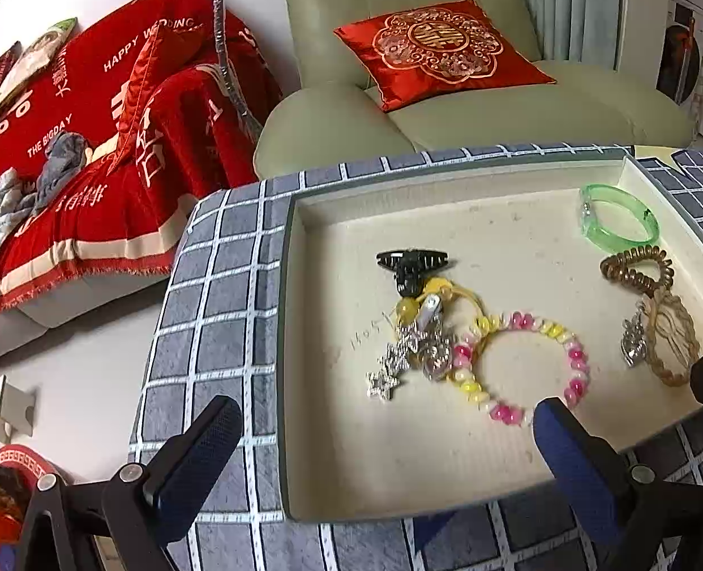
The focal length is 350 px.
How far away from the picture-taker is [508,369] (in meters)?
0.16

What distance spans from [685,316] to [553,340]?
0.340 ft

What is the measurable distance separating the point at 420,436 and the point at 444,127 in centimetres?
53.6

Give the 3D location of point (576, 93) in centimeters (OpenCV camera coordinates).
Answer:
(48.3, -43.7, 56.8)

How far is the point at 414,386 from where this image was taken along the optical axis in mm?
169

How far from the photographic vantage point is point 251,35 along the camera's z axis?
100.8 centimetres

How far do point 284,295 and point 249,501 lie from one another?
11.3 centimetres

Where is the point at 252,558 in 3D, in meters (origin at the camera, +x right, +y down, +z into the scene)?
(-0.053, 0.132, 0.128)

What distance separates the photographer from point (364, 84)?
848 millimetres

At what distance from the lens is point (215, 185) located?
2.273 feet

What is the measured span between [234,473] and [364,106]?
2.151ft

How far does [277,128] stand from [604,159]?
51.4 centimetres

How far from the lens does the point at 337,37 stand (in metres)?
0.79

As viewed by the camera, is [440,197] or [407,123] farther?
[407,123]

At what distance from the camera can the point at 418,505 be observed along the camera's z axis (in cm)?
13.2

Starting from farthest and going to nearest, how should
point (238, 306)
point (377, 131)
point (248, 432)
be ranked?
point (377, 131) > point (238, 306) > point (248, 432)

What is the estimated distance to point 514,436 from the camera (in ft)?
0.46

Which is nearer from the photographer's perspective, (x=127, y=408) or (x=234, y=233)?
(x=234, y=233)

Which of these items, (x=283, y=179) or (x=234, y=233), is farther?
(x=283, y=179)

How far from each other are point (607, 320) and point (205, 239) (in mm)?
309

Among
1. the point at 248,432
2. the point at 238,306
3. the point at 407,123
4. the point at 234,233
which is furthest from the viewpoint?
the point at 407,123

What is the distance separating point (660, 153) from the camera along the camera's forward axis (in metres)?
0.27

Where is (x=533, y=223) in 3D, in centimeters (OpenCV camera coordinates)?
(13.0, -4.6, 22.5)
